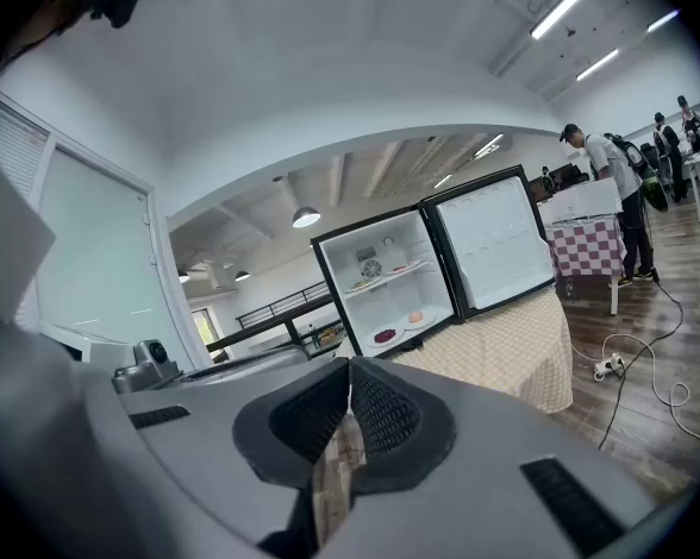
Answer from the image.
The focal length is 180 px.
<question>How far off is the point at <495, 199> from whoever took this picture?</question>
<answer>approximately 0.485 m</answer>
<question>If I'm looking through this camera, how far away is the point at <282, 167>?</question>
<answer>approximately 1.343 m</answer>
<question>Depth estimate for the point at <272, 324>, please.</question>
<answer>approximately 1.318 m</answer>
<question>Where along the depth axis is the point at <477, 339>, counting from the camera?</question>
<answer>approximately 0.490 m</answer>
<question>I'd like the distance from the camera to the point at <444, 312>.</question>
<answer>approximately 0.656 m</answer>
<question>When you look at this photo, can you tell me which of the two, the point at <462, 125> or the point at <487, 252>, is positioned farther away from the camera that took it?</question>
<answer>the point at <462, 125></answer>
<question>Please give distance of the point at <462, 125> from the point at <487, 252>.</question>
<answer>approximately 2.197 m</answer>
